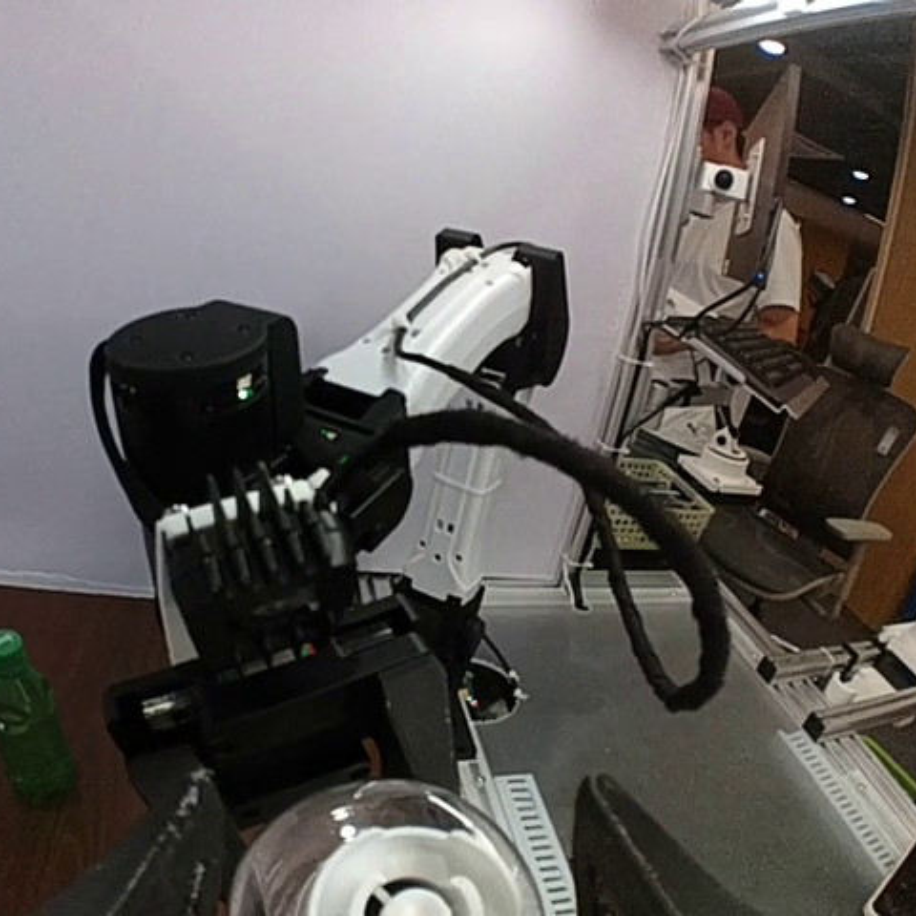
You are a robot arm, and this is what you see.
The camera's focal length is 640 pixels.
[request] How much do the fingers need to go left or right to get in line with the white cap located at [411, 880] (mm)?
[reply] Right by 2mm
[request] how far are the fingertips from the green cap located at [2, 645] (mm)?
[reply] 407mm
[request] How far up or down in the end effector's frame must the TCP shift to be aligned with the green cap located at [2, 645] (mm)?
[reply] Down by 180mm
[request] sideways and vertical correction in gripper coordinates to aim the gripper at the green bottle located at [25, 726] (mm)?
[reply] Left by 275mm, then down by 247mm
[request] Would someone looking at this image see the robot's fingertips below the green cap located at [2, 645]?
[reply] Yes
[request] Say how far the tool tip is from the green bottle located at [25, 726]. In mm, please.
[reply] 432mm
